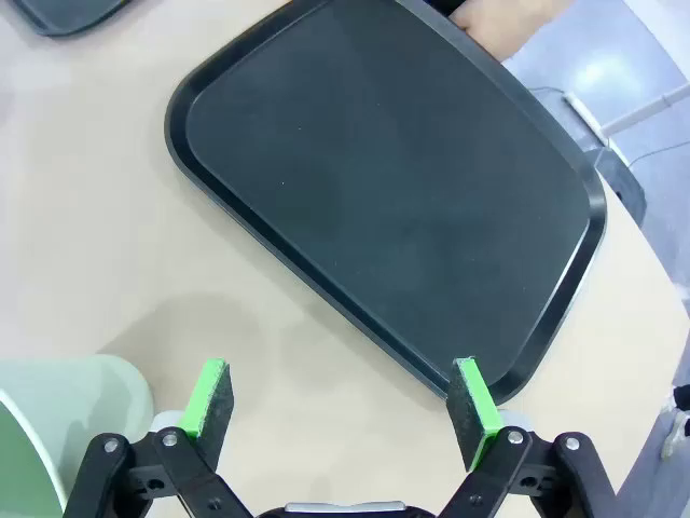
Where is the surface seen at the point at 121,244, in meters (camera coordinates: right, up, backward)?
(-0.154, 0.016, -0.237)

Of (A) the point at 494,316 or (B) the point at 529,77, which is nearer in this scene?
(A) the point at 494,316

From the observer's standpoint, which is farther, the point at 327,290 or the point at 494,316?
the point at 494,316

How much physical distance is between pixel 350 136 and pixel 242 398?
200 millimetres

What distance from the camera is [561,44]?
145.5cm

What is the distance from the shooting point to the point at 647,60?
1.671 metres

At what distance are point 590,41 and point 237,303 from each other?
2.233 m

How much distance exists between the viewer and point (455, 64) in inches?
11.96

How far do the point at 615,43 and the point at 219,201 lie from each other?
8.085ft

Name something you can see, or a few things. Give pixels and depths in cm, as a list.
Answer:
- green tumbler (54, 432): 10.0 cm

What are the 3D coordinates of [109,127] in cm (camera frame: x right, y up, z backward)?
(-17.7, 10.5, -24.1)

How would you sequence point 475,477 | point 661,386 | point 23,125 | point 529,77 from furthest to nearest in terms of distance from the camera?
point 529,77 > point 661,386 > point 23,125 > point 475,477

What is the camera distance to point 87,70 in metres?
0.240

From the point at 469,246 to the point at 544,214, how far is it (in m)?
0.087

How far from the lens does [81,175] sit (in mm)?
234

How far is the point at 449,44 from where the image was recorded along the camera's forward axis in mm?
306

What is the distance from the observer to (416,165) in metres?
0.284

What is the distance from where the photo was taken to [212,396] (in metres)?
0.110
